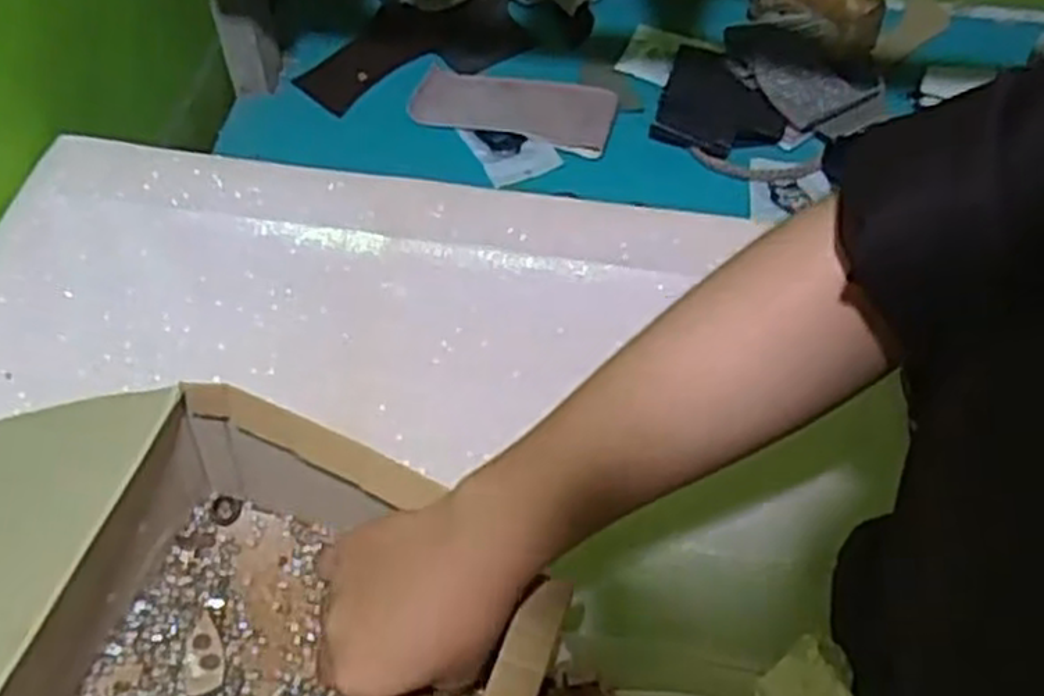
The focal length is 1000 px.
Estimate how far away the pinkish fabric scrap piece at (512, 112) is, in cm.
95.3
